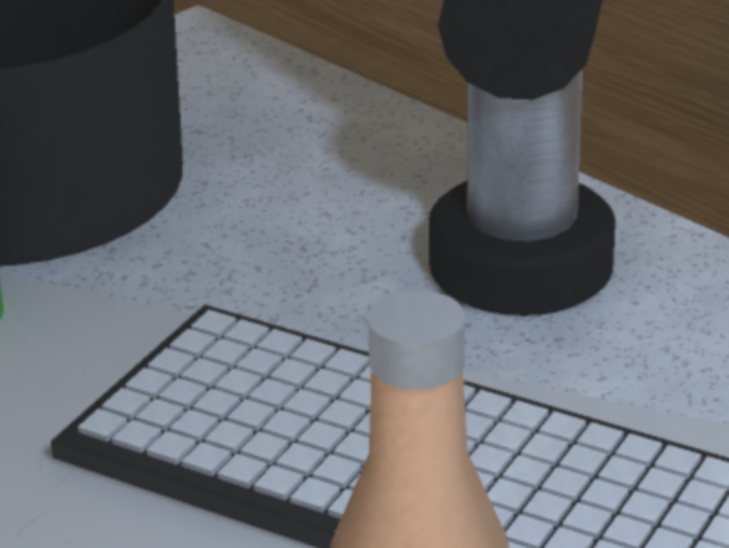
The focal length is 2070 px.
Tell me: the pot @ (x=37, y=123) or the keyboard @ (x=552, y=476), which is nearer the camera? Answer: the keyboard
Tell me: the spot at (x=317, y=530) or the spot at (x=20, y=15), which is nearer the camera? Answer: the spot at (x=317, y=530)
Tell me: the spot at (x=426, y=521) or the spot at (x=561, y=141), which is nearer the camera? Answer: the spot at (x=426, y=521)
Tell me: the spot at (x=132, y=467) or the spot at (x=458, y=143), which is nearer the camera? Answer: the spot at (x=132, y=467)
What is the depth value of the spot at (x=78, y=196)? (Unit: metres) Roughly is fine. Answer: 1.10 m
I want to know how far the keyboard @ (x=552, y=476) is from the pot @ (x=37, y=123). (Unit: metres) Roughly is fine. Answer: 0.34 m
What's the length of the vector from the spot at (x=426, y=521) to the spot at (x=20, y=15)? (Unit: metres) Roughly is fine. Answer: 0.67 m
